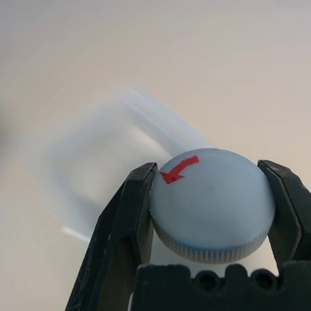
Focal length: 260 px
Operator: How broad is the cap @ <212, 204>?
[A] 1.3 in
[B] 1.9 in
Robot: B
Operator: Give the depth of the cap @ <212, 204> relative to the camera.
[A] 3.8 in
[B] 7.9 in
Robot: A
